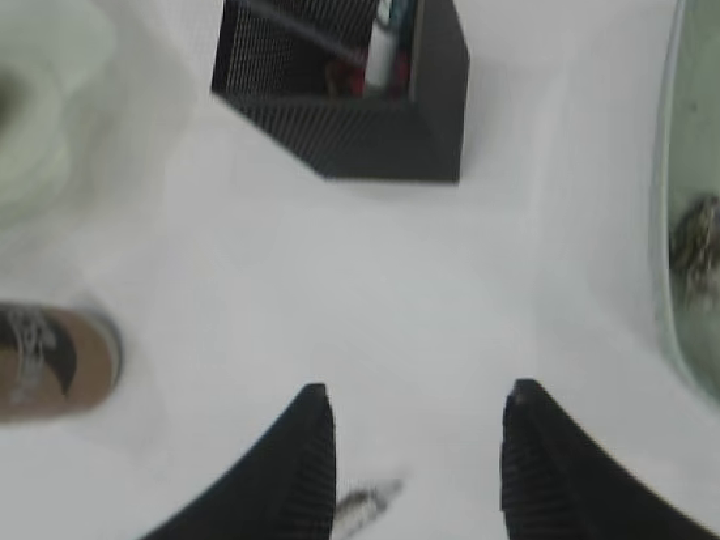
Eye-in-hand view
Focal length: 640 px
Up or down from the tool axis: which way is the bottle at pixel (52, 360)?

In the gripper's frame, pointing straight at the bottle at pixel (52, 360) requires the gripper to move down.

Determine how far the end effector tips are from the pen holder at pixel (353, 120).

My estimate: 5.4 in.

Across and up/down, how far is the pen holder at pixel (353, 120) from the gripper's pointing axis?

Move 0.8 in to the left and 1.0 in up.

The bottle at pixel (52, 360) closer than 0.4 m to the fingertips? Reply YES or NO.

YES

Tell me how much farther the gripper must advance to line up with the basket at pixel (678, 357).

About 2.6 in, forward only.

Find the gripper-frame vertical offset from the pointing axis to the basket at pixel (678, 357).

The TCP, moving up or down in gripper coordinates to center on the basket at pixel (678, 357), needs to go 1.3 in down.

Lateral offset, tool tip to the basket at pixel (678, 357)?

Maybe 3.2 in to the right.

